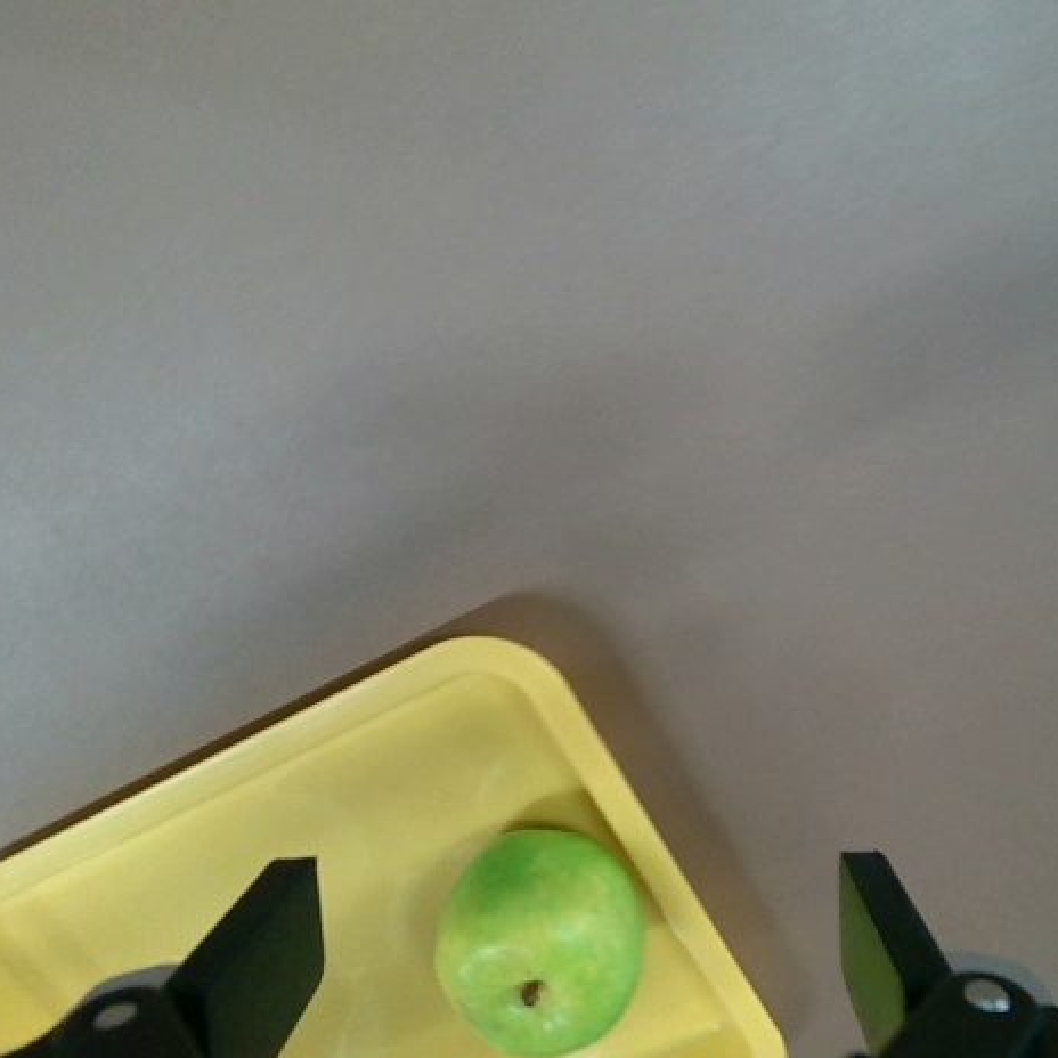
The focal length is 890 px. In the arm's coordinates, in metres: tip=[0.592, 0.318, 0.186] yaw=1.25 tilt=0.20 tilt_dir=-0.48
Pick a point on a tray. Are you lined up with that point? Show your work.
Tray: at (464, 742)
Spot straight below the gripper: (621, 555)
Gap right in the image ≈ -0.066 m
Gap up in the image ≈ -0.080 m
Image right, in the arm's axes = (cos(yaw), sin(yaw)) = (cos(1.25), sin(1.25)) = (0.315, 0.949)
Image up, in the arm's axes = (-sin(yaw), cos(yaw)) = (-0.949, 0.315)
Move = gap right × image right + gap up × image up = -0.066 × (0.315, 0.949) + (-0.080) × (-0.949, 0.315) = (0.055, -0.088) m
Goal = tip + move = (0.592, 0.318) + (0.055, -0.088) = (0.647, 0.230) m
Distance to move = √(0.055² + (-0.088)²) = 0.104 m
Lined up (within 0.02 m)? 0.104 ≥ 0.02, so no
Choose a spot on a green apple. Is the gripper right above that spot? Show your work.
Green apple: at (539, 936)
Spot straight below the gripper: (621, 555)
Gap right in the image ≈ -0.030 m
Gap up in the image ≈ -0.124 m
Image right, in the arm's axes = (cos(yaw), sin(yaw)) = (cos(1.25), sin(1.25)) = (0.315, 0.949)
Image up, in the arm's axes = (-sin(yaw), cos(yaw)) = (-0.949, 0.315)
Move = gap right × image right + gap up × image up = -0.030 × (0.315, 0.949) + (-0.124) × (-0.949, 0.315) = (0.108, -0.068) m
Goal = tip + move = (0.592, 0.318) + (0.108, -0.068) = (0.700, 0.250) m
Distance to move = √(0.108² + (-0.068)²) = 0.128 m
Lined up (within 0.02 m)? 0.128 ≥ 0.02, so no
